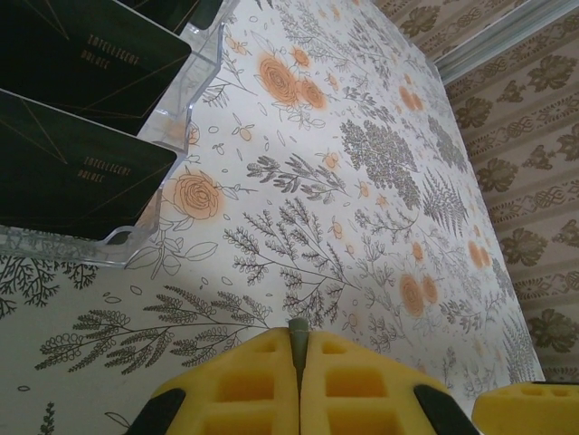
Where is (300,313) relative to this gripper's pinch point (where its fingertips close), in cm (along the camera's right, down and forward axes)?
(0.3, 2.4, 12.3)

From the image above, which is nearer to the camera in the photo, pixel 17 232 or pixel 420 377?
pixel 420 377

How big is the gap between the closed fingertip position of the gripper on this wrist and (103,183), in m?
0.09

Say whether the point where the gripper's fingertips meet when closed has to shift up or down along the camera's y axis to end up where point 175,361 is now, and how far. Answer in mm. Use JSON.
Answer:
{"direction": "down", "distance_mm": 28}

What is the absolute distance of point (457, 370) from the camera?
1.095ft

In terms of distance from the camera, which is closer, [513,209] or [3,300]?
[3,300]

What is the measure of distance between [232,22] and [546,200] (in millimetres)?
588

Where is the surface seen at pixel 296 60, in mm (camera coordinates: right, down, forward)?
(3, -142, 317)

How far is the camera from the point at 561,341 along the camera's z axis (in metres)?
0.55

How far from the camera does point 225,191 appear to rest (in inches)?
8.14

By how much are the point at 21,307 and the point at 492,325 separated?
0.48 metres

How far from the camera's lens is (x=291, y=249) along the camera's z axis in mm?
230

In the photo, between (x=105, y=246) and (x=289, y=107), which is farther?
(x=289, y=107)

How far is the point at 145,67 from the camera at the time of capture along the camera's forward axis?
0.12 metres

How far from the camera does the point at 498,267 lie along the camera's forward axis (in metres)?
0.54

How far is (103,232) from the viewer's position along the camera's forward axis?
0.14m

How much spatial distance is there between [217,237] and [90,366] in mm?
83

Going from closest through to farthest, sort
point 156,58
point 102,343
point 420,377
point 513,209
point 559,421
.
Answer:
point 420,377
point 156,58
point 102,343
point 559,421
point 513,209

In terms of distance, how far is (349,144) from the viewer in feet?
1.10

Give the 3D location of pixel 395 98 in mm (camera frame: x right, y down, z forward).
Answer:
(138, -160, 469)

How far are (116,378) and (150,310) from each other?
2.9 centimetres

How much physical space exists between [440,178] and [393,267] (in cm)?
23.1

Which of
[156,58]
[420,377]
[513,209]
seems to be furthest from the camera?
[513,209]

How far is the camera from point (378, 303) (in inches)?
10.98

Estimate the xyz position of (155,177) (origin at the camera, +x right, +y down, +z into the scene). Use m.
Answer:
(-0.051, -0.015, 0.131)

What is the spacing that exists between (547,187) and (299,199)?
0.55 meters

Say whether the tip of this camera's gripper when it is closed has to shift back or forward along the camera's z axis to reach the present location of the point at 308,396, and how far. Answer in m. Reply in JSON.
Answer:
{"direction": "back", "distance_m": 0.035}
